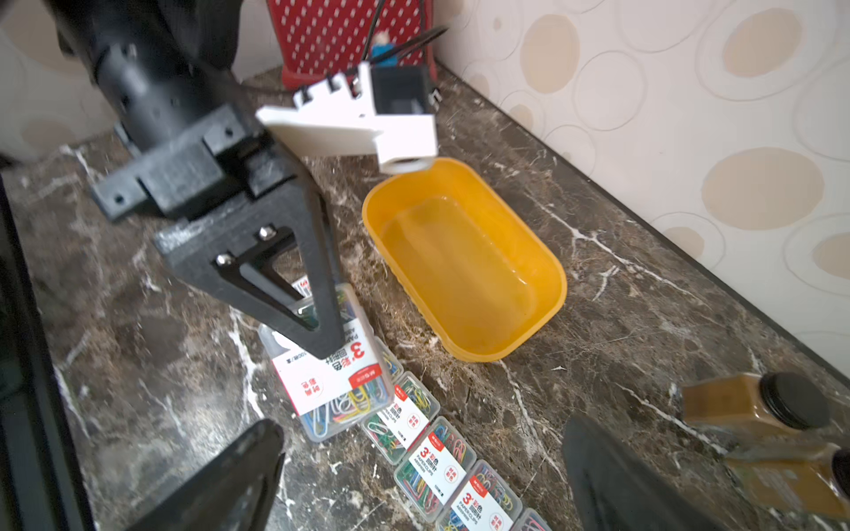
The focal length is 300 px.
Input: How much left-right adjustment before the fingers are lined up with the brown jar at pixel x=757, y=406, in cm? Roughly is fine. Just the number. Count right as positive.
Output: 30
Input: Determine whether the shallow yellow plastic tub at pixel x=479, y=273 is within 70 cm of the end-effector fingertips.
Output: yep
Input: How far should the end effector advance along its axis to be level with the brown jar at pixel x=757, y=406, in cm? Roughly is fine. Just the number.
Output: 12
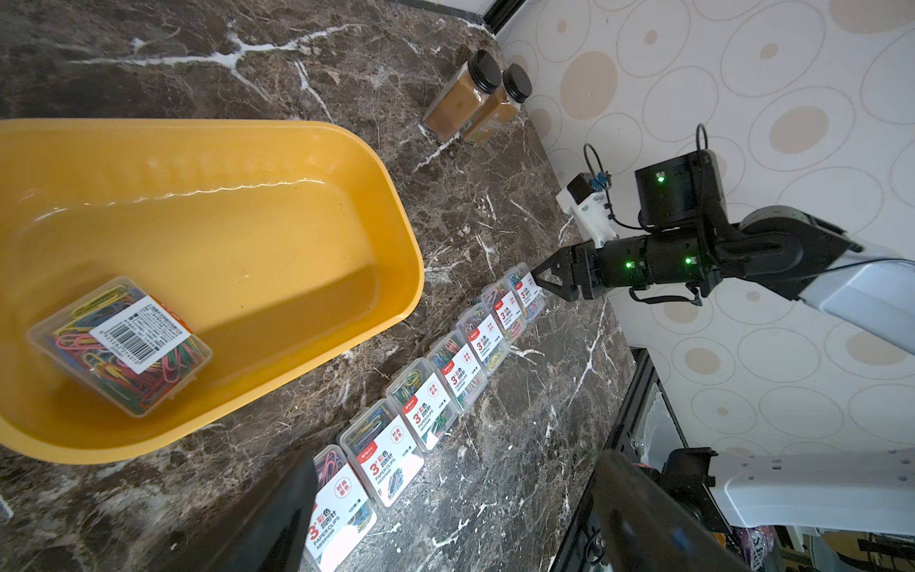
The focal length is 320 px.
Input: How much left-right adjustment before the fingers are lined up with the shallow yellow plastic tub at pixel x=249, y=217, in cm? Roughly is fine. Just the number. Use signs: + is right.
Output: -17
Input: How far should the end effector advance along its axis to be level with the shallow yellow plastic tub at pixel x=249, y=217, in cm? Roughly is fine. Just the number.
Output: 20
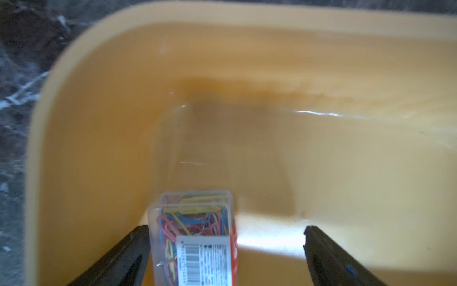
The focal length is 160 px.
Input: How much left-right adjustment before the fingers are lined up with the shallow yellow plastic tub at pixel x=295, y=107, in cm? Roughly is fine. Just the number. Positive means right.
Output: 4
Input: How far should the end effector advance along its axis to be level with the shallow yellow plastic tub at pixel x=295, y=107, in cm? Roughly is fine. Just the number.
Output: 4
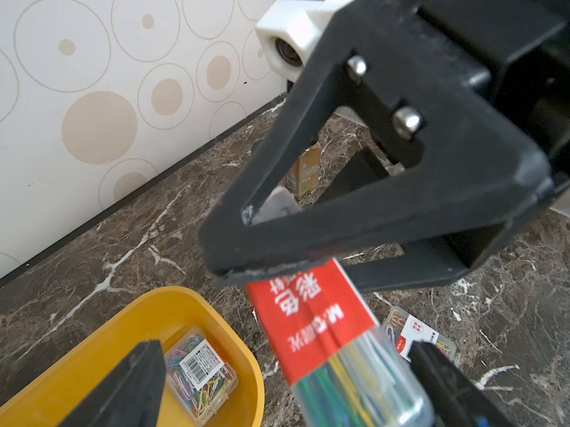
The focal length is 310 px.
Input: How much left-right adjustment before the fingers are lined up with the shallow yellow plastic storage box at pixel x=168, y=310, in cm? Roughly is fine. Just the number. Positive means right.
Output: -12
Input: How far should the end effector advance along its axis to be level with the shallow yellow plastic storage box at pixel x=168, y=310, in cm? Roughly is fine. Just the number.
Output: 18
